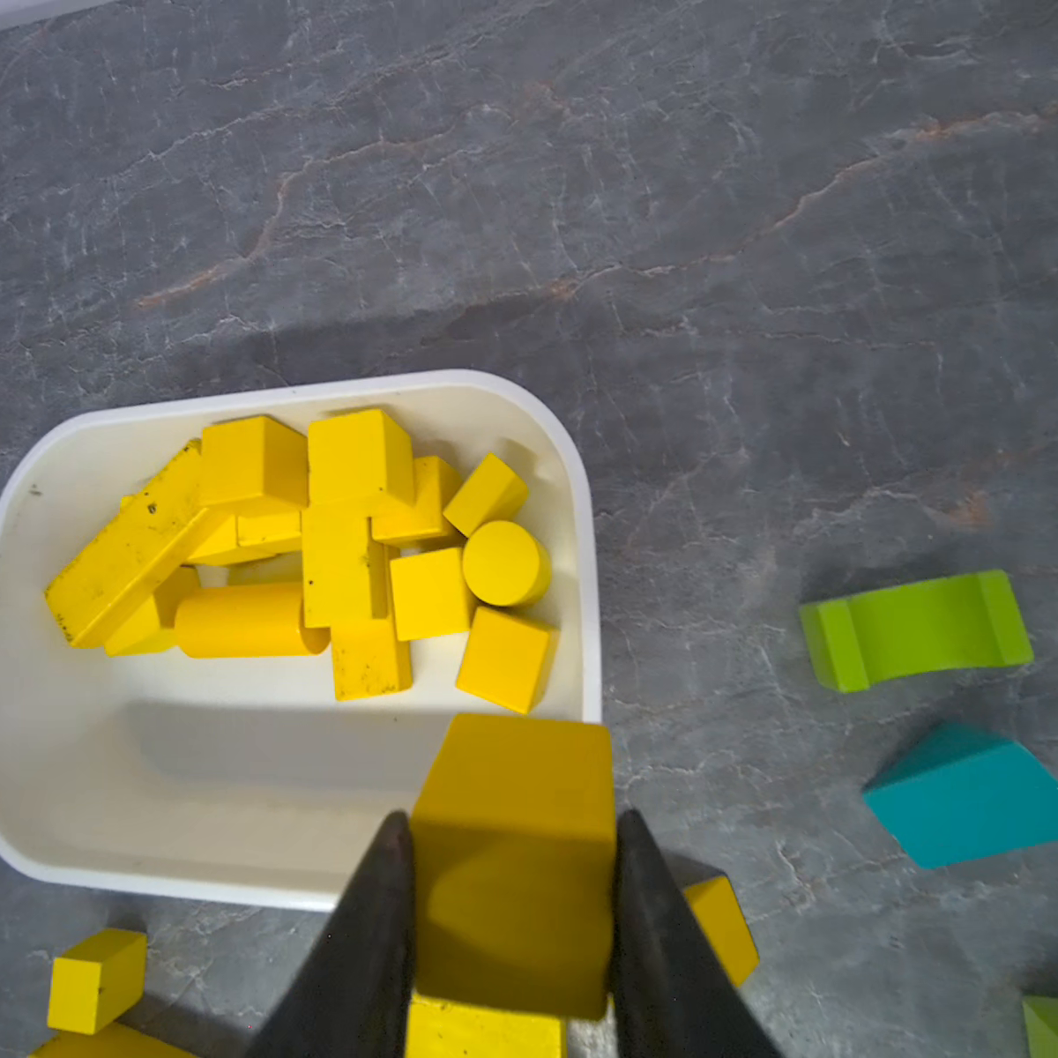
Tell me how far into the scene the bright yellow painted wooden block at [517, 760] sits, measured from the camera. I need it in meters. ~0.098 meters.
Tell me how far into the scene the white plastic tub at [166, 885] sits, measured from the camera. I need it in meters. ~0.199 meters.
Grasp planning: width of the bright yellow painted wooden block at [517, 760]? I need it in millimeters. ~28 millimeters.
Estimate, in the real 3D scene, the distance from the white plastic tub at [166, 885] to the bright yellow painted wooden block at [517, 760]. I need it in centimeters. ~17.1 centimeters.
